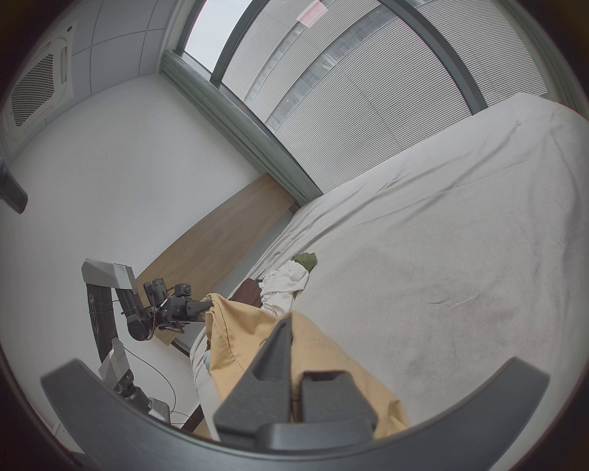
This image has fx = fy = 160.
Pick the farther one: the point at <275, 303> or the point at <253, 105>. Reply in plain English. Answer: The more distant is the point at <253, 105>.
Compute the norm of the vector from the point at <253, 105> to the point at <356, 237>. Reply in plain English. Answer: Roughly 59.4 inches in a straight line.
Work out how far the point at <353, 157> is from the camera's viewpoint. Reply in plain English. Answer: That's 43.0 inches.
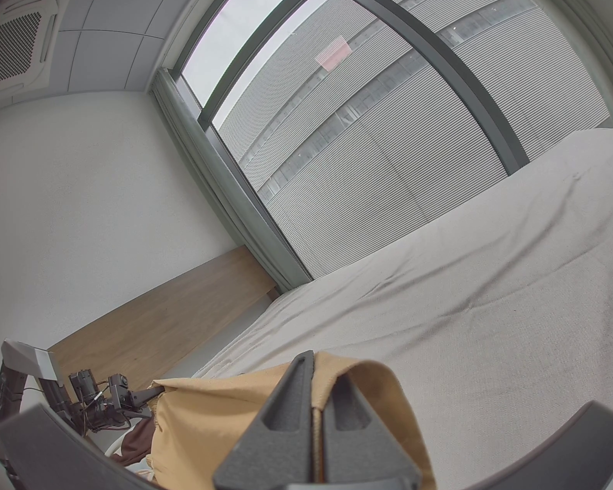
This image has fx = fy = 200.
Compute the norm of the vector from the point at <325, 234> to the point at <180, 138>. Reply in plain English. Answer: Roughly 55.7 inches in a straight line.
Work out how far the point at <186, 370> is from the camera's viewpoint. Reply in plain English. Answer: That's 32.4 inches.
